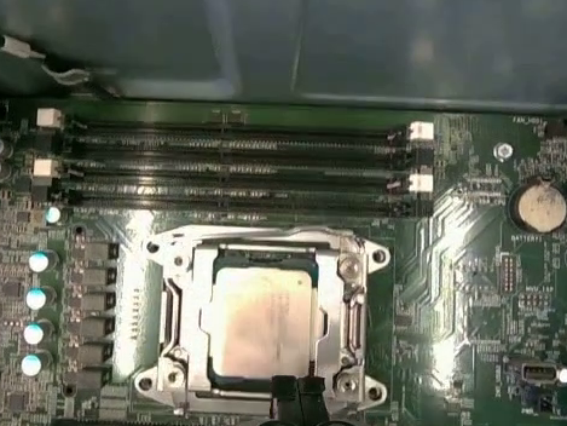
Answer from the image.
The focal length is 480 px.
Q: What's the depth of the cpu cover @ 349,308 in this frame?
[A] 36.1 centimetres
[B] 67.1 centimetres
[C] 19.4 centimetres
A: [C] 19.4 centimetres
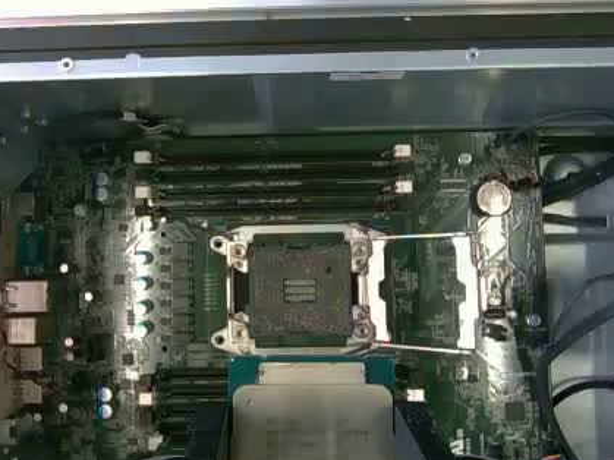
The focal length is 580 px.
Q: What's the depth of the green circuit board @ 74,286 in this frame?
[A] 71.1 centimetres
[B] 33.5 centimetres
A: [B] 33.5 centimetres
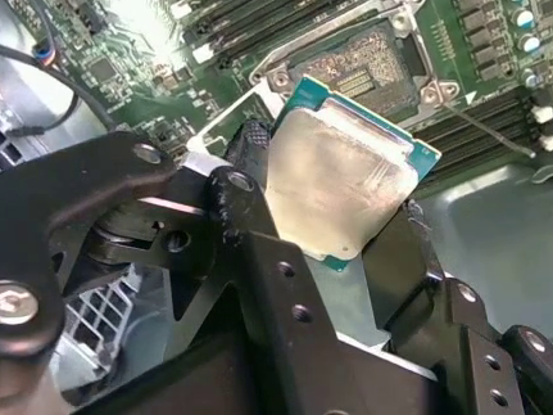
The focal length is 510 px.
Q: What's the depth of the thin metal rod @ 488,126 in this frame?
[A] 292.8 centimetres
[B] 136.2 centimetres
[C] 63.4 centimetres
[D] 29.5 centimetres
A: [D] 29.5 centimetres
